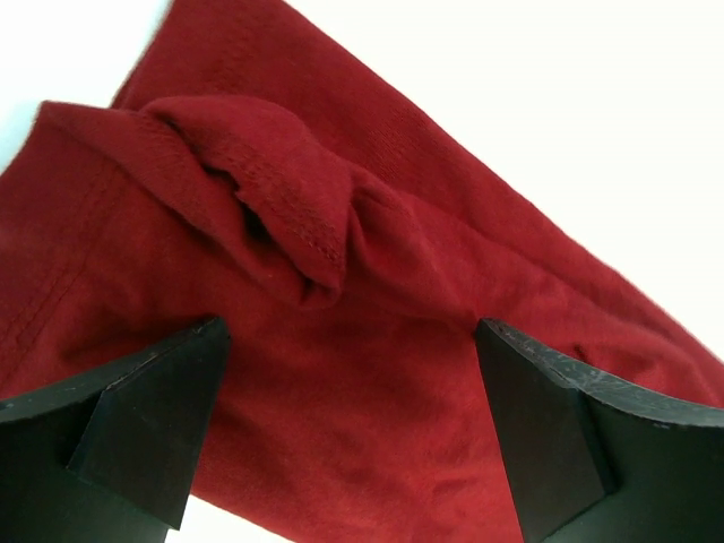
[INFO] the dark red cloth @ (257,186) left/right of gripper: left
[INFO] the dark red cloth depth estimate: 10.9 cm
